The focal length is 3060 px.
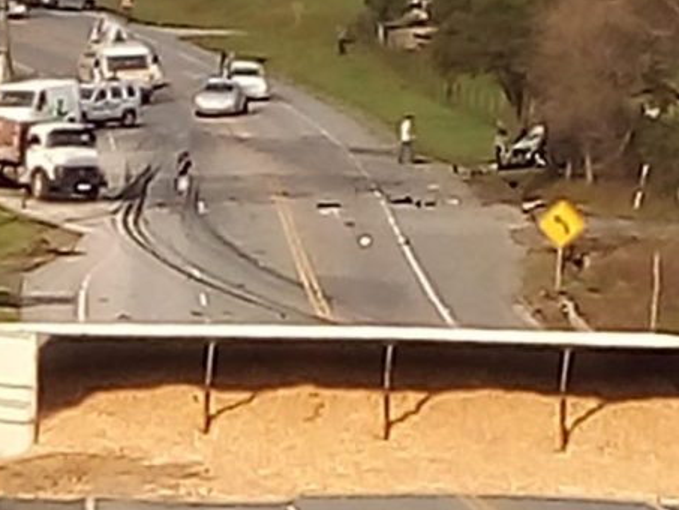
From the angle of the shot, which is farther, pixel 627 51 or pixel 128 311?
pixel 627 51

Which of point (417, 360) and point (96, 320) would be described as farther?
point (96, 320)

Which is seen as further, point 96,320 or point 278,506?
point 96,320

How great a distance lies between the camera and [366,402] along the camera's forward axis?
42.1 m

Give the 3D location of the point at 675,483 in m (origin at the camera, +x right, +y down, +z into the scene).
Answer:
(4.43, 3.01, 40.35)

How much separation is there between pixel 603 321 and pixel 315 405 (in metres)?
18.7

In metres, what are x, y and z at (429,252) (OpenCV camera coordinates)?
(2.01, -0.05, 68.48)

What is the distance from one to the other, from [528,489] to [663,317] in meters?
21.9

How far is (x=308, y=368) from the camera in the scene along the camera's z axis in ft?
142

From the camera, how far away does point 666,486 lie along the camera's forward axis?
40098mm

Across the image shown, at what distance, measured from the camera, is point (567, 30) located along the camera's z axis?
252 ft

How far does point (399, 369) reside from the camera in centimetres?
4315

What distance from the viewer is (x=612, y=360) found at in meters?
44.0

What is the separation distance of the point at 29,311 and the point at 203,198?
20013 millimetres

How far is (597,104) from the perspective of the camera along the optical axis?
248 feet

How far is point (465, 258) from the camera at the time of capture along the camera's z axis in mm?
67781

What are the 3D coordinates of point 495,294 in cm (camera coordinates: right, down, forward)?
(318, 81, 6240)

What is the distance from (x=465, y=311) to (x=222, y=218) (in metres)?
14.7

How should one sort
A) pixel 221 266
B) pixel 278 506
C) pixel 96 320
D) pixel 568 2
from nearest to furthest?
1. pixel 278 506
2. pixel 96 320
3. pixel 221 266
4. pixel 568 2

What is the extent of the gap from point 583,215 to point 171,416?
1372 inches

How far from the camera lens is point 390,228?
2852 inches

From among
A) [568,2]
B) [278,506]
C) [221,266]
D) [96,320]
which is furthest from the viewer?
[568,2]

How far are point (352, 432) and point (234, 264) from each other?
77.4ft
